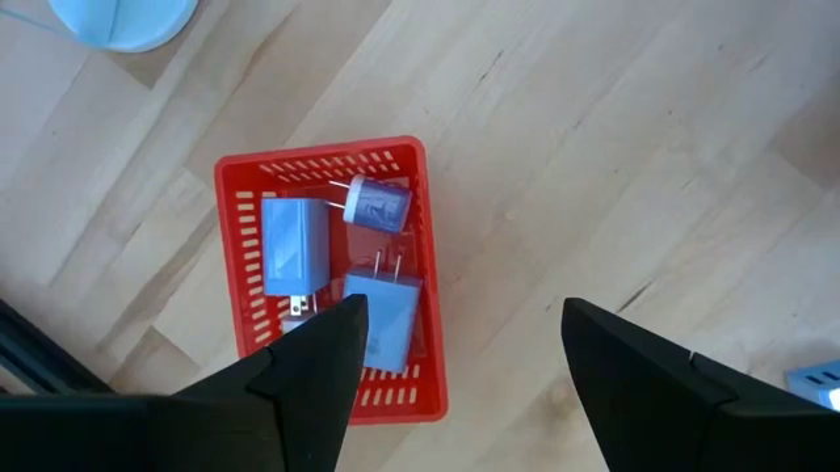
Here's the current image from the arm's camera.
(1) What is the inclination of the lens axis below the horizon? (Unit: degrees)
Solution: around 83 deg
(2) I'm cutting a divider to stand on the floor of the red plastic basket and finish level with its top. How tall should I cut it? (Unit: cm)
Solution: around 6 cm
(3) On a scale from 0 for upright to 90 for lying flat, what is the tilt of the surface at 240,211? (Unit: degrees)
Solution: around 12 deg
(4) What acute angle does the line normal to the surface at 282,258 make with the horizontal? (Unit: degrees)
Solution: around 87 deg
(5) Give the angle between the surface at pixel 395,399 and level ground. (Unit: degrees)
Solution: around 80 deg
